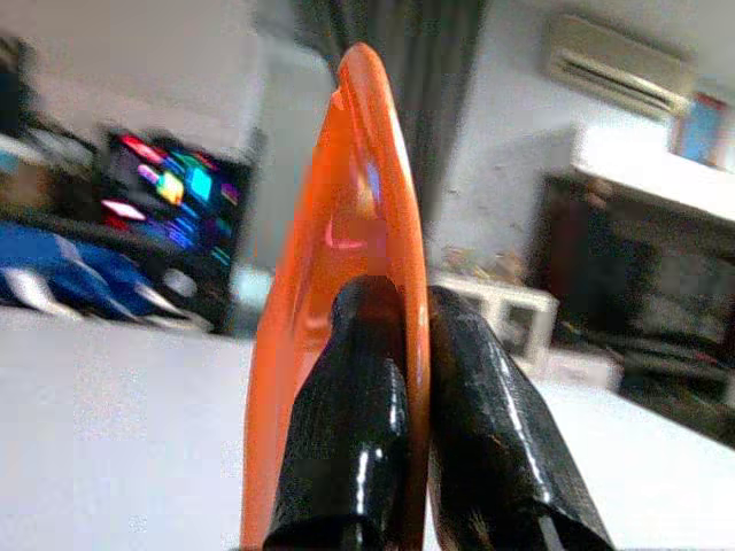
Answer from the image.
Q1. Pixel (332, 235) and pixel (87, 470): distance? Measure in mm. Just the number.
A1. 384

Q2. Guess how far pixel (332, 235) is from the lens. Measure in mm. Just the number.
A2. 167

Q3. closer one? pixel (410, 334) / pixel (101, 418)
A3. pixel (410, 334)

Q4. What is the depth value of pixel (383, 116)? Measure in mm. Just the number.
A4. 96

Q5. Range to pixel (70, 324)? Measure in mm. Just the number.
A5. 839

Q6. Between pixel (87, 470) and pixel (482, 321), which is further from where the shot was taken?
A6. pixel (87, 470)

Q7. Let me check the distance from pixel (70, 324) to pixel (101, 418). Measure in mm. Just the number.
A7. 419

